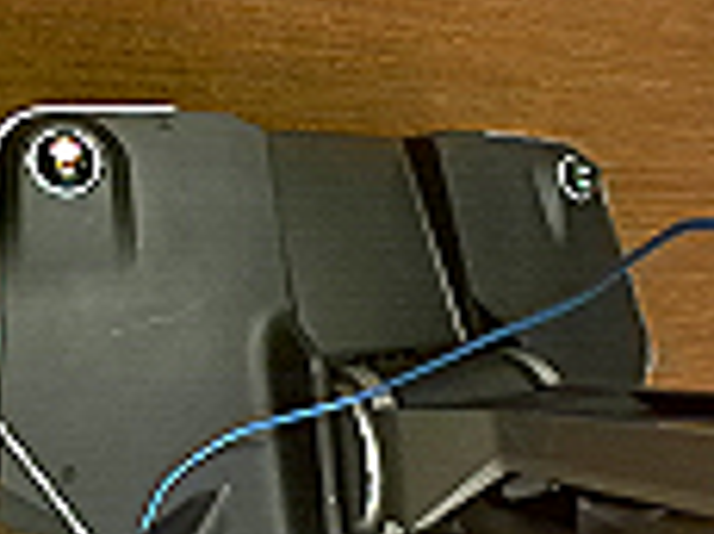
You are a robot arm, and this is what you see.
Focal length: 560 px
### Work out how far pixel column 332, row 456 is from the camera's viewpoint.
39.6 cm

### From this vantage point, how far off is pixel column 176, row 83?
62.4 cm

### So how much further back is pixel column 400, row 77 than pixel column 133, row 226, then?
34.3 cm

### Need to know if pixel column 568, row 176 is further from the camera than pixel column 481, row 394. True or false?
True

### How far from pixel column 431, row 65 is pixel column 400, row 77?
8.3 cm

